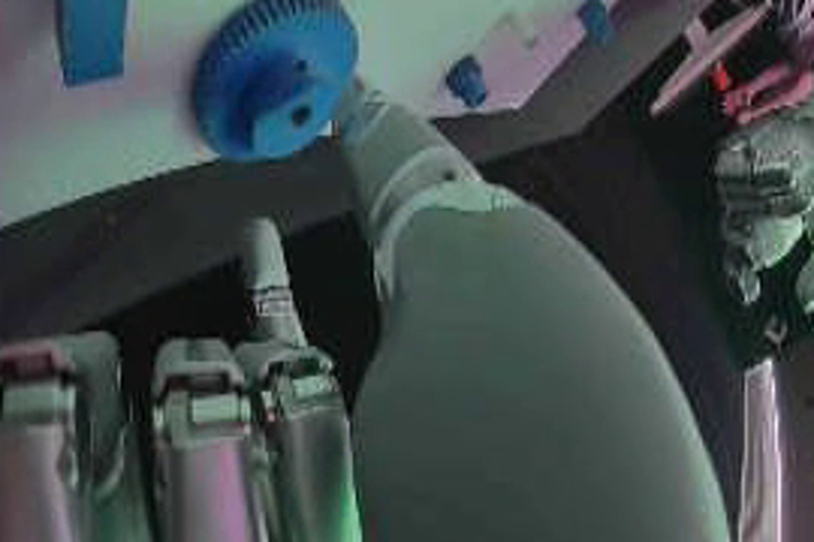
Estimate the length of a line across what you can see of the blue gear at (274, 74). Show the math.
Physical size ≈ 5.7 cm
Endpoints: (208, 141), (342, 7)
Size in pixels = √((342 - 208)² + (141 - 7)²) = 190 px
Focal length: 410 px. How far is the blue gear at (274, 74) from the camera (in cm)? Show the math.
Depth = focal length × physical size / size in pixels = 410 × 5.7 / 190 = 12.3 cm
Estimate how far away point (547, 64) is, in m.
0.30
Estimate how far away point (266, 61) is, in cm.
11.6
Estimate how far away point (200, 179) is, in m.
0.18
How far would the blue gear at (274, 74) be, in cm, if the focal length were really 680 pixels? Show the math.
Depth = focal length × physical size / size in pixels = 680 × 5.7 / 190 = 20.4 cm
